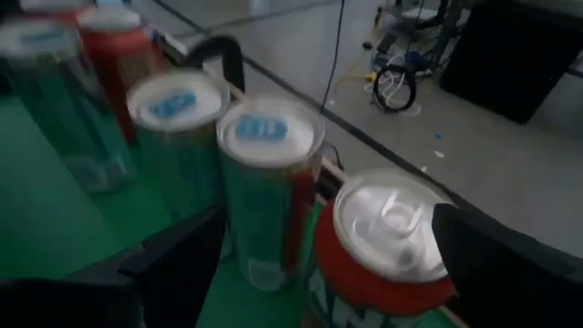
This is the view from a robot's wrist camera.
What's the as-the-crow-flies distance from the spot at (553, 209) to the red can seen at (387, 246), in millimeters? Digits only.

1779

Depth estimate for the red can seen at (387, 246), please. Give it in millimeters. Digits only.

114

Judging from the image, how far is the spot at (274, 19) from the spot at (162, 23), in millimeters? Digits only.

1092

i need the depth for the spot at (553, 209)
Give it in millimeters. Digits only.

1411

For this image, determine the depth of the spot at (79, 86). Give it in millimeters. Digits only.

216

